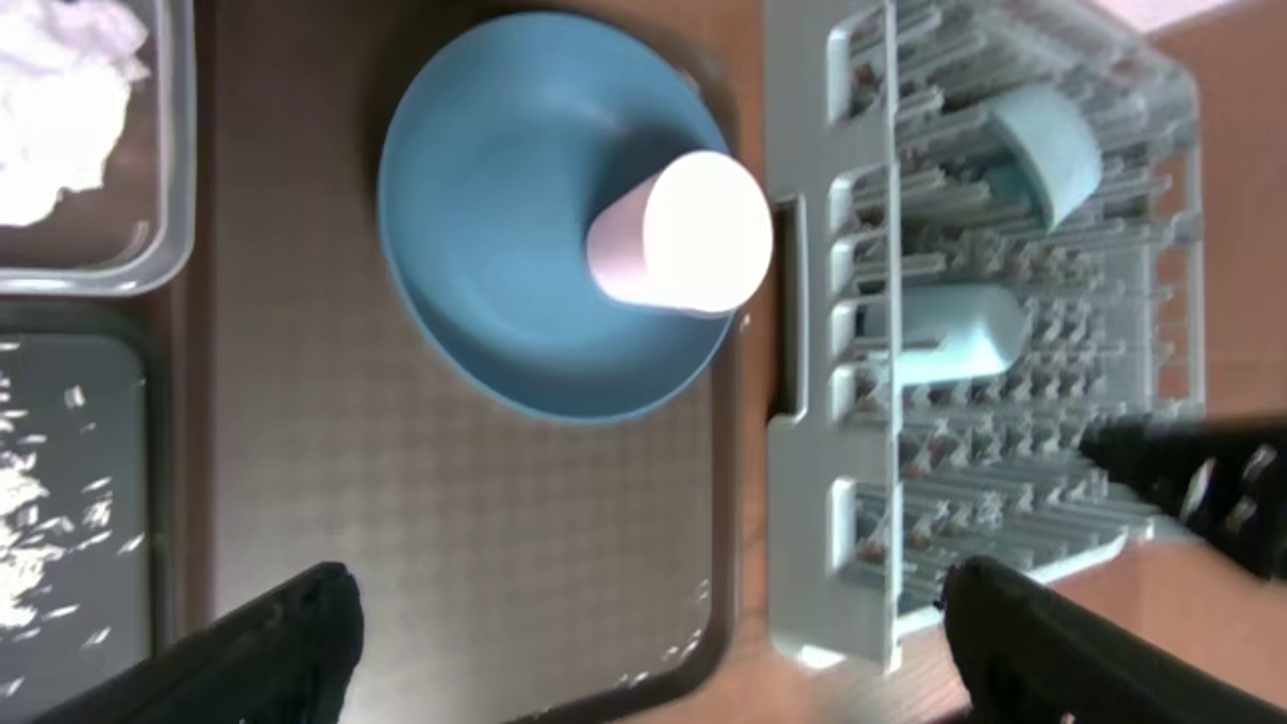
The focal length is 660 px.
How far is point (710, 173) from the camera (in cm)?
31.5
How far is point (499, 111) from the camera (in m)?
0.340
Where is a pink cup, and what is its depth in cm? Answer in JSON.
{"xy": [680, 238], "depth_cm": 30.7}
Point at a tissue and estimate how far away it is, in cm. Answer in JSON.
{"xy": [73, 69], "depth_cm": 20.8}
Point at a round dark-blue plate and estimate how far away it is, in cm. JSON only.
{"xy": [547, 113], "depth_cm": 35.6}
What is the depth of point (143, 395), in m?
0.265
